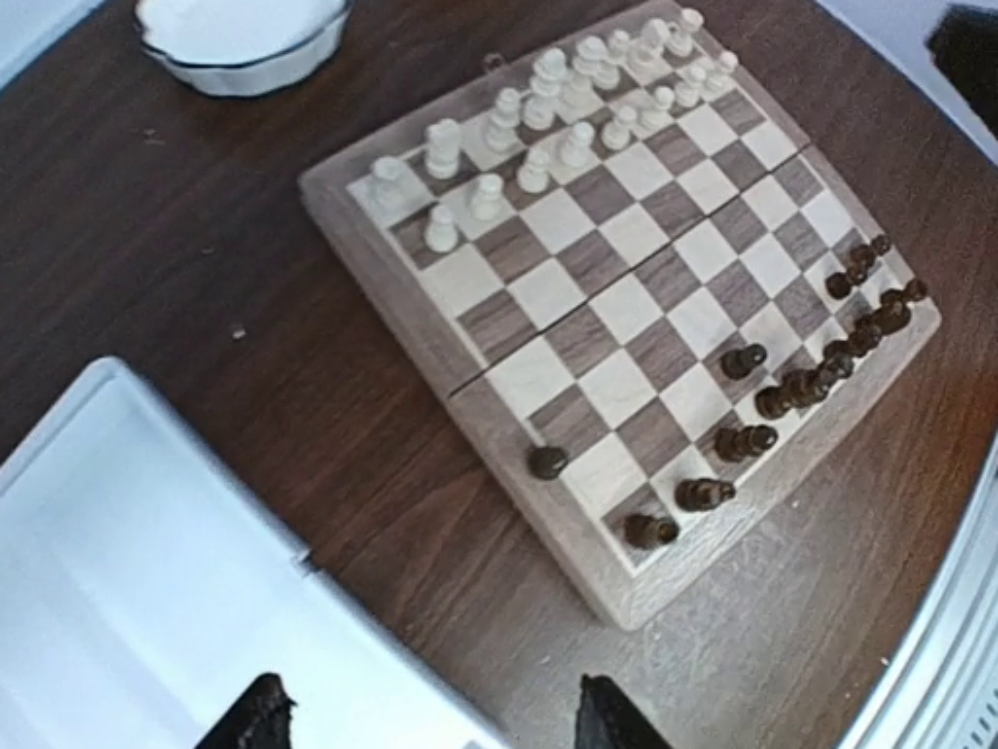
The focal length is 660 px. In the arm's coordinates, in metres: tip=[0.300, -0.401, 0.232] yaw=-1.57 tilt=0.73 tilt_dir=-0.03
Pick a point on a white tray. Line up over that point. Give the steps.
White tray: pixel (113, 588)
Spot straight below the gripper: (424, 616)
Gap right in the image ≈ -0.159 m
Gap up in the image ≈ 0.004 m
Image right, in the arm's axes = (cos(yaw), sin(yaw)) = (cos(-1.57), sin(-1.57)) = (0.001, -1.000)
Image up, in the arm's axes = (-sin(yaw), cos(yaw)) = (1.000, 0.001)
Move = gap right * image right + gap up * image up = -0.159 * (0.001, -1.000) + 0.004 * (1.000, 0.001) = (0.004, 0.159) m
New position = tip + move = (0.300, -0.401) + (0.004, 0.159) = (0.304, -0.242) m
Length of the move = sqrt(0.004^2 + 0.159^2) = 0.159 m
Lined up before the move (within 0.02 m)? 0.159 >= 0.02, so no
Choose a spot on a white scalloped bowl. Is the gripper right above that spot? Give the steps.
White scalloped bowl: pixel (248, 10)
Spot straight below the gripper: (424, 616)
Gap right in the image ≈ -0.123 m
Gap up in the image ≈ 0.372 m
Image right, in the arm's axes = (cos(yaw), sin(yaw)) = (cos(-1.57), sin(-1.57)) = (0.001, -1.000)
Image up, in the arm's axes = (-sin(yaw), cos(yaw)) = (1.000, 0.001)
Move = gap right * image right + gap up * image up = -0.123 * (0.001, -1.000) + 0.372 * (1.000, 0.001) = (0.372, 0.123) m
New position = tip + move = (0.300, -0.401) + (0.372, 0.123) = (0.672, -0.278) m
Length of the move = sqrt(0.372^2 + 0.123^2) = 0.392 m
Lined up (within 0.02 m)? 0.392 >= 0.02, so no
